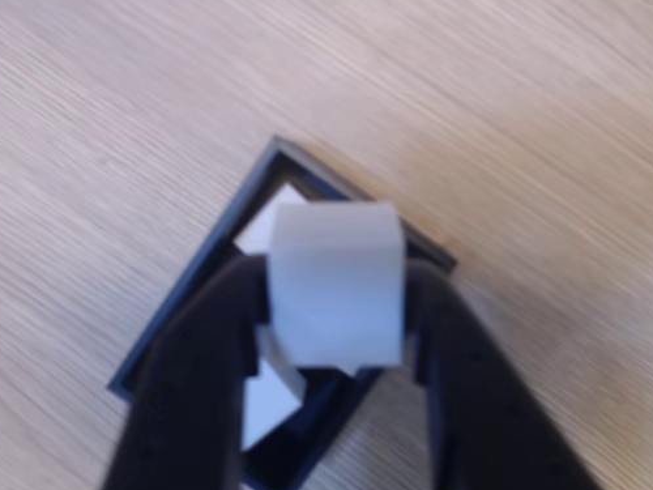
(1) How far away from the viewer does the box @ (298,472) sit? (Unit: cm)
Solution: Approx. 16.7 centimetres.
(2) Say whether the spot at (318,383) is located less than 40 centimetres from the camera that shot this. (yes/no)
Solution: Yes.
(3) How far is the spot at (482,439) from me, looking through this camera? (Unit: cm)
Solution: Approx. 7.9 centimetres.
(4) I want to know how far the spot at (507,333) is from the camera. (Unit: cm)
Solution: Approx. 16.8 centimetres.
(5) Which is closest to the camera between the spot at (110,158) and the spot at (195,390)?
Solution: The spot at (195,390).
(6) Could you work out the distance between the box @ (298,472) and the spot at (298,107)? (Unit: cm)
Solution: Approx. 10.8 centimetres.
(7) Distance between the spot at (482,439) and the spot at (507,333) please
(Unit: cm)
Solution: Approx. 9.4 centimetres.
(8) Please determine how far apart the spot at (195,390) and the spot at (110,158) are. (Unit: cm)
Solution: Approx. 11.1 centimetres.
